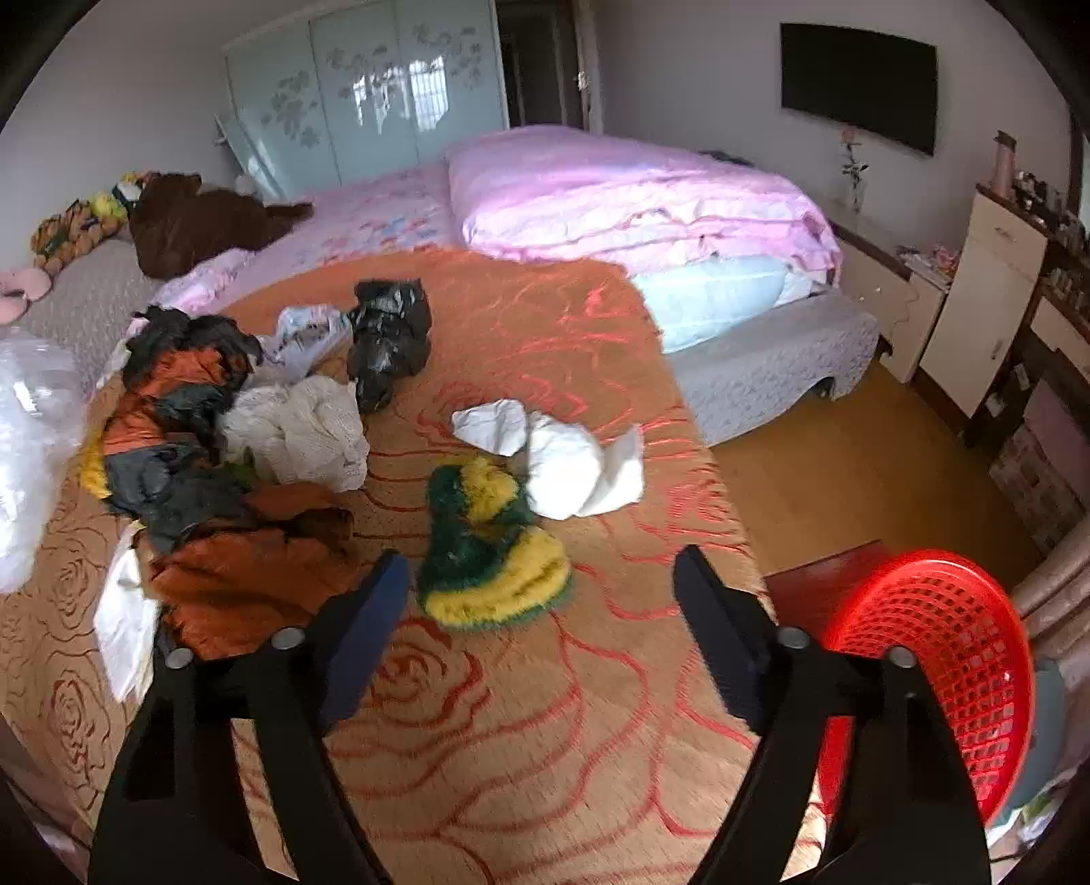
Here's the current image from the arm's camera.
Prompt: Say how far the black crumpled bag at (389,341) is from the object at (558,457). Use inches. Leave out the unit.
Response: 4

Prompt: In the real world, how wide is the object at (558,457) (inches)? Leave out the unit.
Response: 1

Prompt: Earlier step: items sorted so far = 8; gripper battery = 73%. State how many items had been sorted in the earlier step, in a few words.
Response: 8 items

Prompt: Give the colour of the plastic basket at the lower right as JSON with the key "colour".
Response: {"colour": "red"}

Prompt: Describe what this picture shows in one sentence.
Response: A two-fingered gripper is held over a rose-patterned cover strewn with crumpled cloths and bags, in a bedroom with a bed, a wardrobe and a wall-mounted TV.

